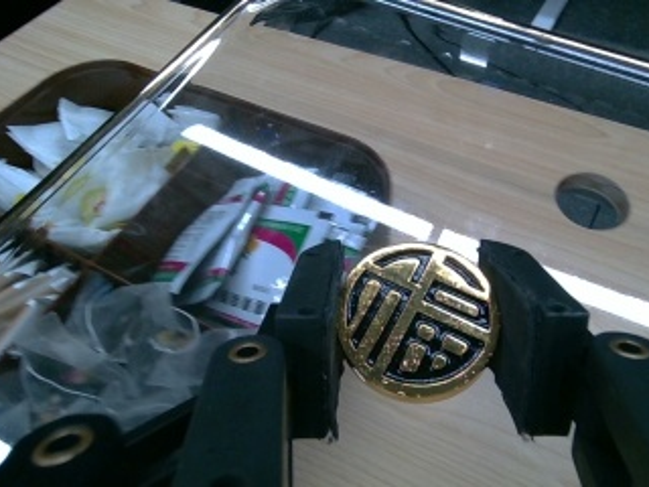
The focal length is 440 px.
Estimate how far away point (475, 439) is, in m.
0.23
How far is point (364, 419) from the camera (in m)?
0.23
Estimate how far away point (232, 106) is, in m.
0.28
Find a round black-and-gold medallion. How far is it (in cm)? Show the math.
Location: (416, 313)
Opposite edges: (417, 244), (417, 400)
Apparent size = 400 − 244 = 156 px
True size ≈ 3.1 cm
Distance = focal length × true size / apparent size = 440 × 3.1 / 156 = 8.7 cm
